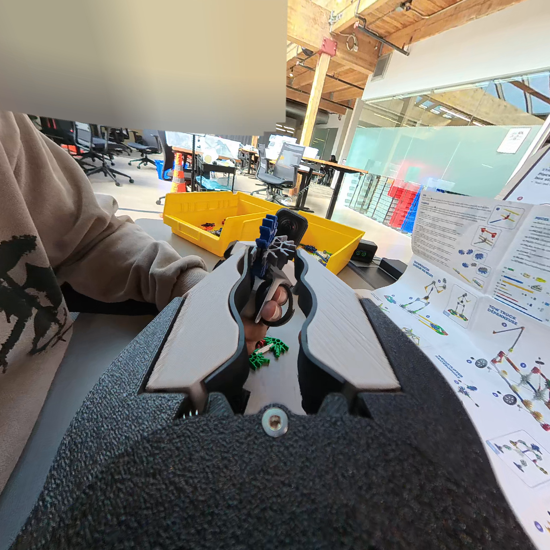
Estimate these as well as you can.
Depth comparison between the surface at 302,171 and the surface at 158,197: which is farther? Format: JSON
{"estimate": "surface at 302,171"}

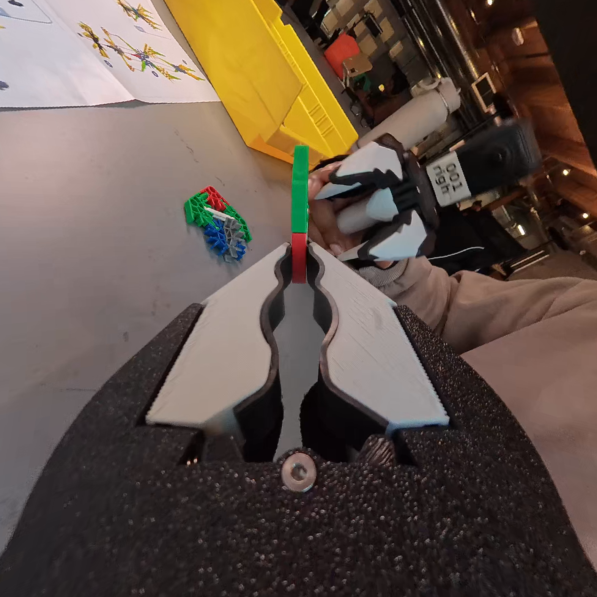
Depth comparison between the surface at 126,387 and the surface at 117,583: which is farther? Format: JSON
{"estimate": "surface at 126,387"}

